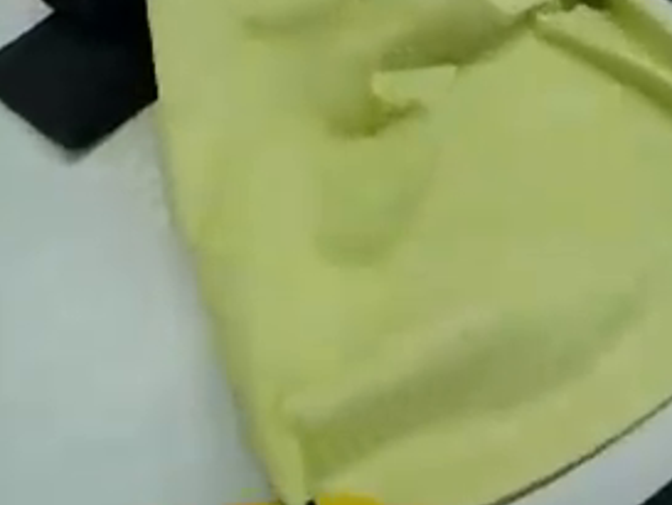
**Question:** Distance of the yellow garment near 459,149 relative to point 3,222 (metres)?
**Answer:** 0.173

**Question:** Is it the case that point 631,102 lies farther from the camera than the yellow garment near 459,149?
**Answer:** yes

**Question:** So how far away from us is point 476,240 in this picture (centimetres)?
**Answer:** 16.9

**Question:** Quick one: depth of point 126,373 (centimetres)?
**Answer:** 15.2

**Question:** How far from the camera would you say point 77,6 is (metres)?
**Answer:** 0.204

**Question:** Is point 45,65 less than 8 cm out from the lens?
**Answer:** no

